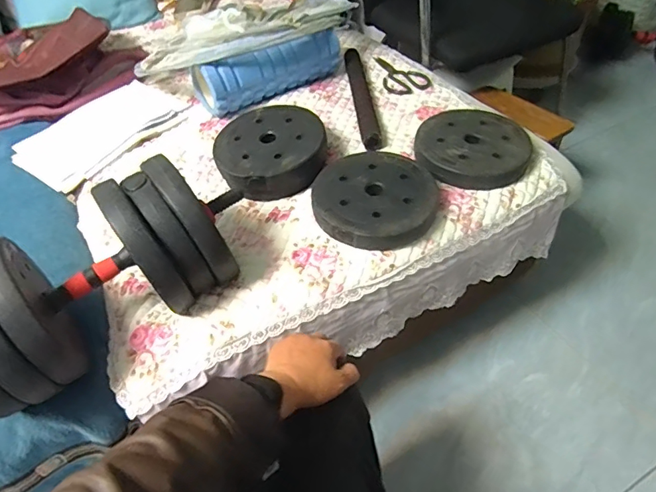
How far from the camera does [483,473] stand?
2.902ft

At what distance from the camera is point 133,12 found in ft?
5.031

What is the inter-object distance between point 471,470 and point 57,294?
30.93 inches

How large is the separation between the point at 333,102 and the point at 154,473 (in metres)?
0.908

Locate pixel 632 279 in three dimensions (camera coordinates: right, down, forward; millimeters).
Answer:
(782, 86, 1191)

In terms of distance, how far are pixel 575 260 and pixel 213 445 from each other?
115.7cm

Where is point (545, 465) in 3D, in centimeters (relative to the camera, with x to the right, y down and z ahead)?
(41.8, 42.2, 89.0)

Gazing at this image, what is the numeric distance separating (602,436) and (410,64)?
3.131 ft

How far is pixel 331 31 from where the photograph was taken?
1.080 meters

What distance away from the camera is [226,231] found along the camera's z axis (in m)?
0.825

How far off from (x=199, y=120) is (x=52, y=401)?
657 millimetres

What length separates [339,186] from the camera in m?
0.808

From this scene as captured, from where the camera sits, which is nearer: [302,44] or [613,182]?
[302,44]

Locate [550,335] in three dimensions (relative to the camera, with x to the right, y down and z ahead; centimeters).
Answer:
(52.5, 21.2, 109.4)

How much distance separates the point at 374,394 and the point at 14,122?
104.5cm

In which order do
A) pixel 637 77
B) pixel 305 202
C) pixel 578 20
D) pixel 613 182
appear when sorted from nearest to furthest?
pixel 305 202
pixel 578 20
pixel 613 182
pixel 637 77

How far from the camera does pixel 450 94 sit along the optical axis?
3.514 ft

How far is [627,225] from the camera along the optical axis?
1.345m

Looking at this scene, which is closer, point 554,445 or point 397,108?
point 554,445

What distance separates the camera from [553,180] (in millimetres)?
881

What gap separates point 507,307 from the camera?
114.0 cm

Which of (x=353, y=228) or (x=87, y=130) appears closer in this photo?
(x=353, y=228)

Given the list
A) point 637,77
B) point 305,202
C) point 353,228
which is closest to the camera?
point 353,228
